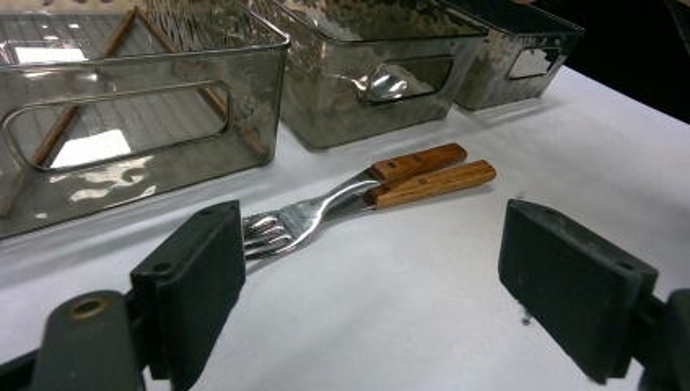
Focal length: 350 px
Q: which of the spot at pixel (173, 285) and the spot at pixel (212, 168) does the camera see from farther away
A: spot at pixel (212, 168)
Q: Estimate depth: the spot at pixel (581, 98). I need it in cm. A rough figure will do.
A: 45
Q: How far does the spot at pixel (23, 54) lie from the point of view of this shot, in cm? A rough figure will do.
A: 25
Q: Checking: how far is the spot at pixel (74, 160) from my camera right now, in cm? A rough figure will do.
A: 19
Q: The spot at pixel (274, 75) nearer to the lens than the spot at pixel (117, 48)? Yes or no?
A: Yes.
